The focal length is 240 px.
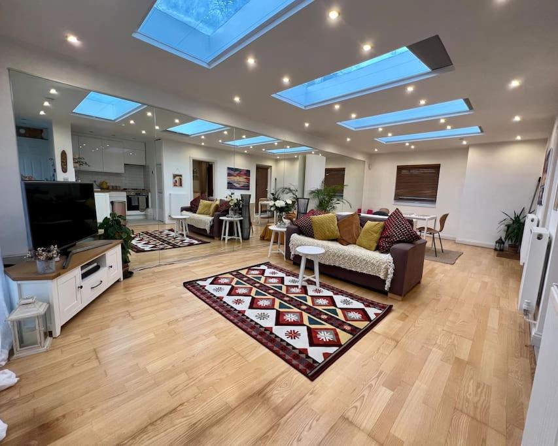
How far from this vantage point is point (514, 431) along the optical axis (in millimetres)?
1323

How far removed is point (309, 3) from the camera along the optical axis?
1.84m

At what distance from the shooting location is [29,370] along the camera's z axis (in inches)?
64.6

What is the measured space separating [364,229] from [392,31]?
219cm

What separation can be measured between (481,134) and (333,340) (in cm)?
591

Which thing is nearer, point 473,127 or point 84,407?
point 84,407

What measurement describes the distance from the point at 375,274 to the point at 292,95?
122 inches

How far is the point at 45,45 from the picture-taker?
8.30 ft

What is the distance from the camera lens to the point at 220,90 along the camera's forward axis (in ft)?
11.7

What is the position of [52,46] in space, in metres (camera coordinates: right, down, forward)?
(-2.41, -1.88, 2.55)

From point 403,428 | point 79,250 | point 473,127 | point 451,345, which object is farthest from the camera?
point 473,127

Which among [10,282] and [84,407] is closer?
[84,407]

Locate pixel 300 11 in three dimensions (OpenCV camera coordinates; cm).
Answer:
(17, -170, 192)

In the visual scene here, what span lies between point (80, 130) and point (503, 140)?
825 cm

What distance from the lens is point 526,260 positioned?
2.49 m

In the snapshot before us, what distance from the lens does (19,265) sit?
6.98 ft

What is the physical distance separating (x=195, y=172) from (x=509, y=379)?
15.2 feet

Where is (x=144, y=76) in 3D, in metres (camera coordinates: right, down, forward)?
(-1.78, -1.95, 3.17)

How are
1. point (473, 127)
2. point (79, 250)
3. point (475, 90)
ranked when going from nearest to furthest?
point (79, 250) < point (475, 90) < point (473, 127)

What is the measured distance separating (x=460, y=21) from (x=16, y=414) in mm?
4052

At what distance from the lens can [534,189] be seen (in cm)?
559

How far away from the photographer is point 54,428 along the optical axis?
1.26 m
